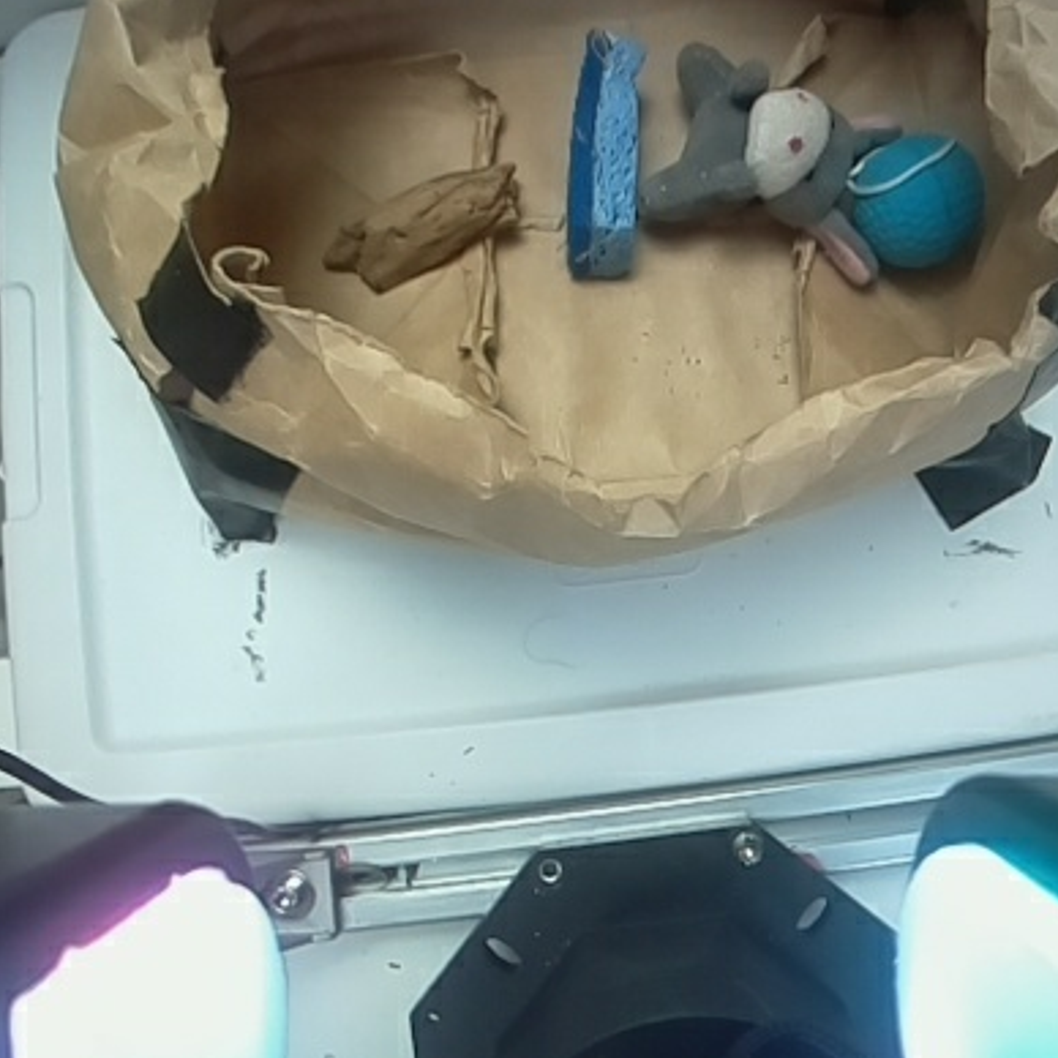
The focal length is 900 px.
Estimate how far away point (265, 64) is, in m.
0.305
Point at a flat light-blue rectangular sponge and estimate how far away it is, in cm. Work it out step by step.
Pixel: (606, 118)
Edge pixels: (598, 277), (611, 32)
Span in pixels = sqrt((611 - 598)**2 + (277 - 32)**2) = 245 px
True span ~ 7.8 cm
Distance from the camera = focal length * true span / span in pixels = 900 * 7.8 / 245 = 28.7 cm
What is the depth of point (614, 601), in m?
0.297
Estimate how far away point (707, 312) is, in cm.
29.9
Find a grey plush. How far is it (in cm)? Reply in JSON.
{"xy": [753, 151], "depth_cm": 26.7}
